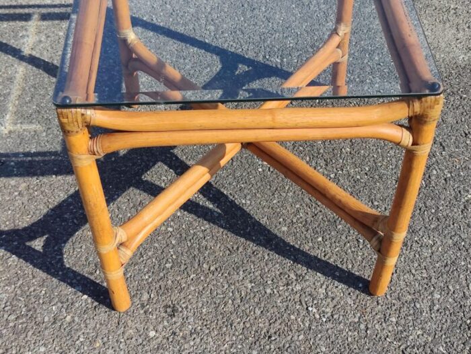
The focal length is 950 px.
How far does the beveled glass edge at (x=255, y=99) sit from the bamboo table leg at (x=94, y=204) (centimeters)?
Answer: Best guess: 33.0 cm.
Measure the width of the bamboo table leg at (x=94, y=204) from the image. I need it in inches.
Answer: Close to 1.4 in.
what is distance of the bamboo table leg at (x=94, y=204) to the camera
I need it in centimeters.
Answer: 157.9 cm.
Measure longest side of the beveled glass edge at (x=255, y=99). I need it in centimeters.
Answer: 60.6 cm, roughly.
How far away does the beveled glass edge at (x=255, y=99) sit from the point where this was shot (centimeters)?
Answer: I'd estimate 148.1 cm.
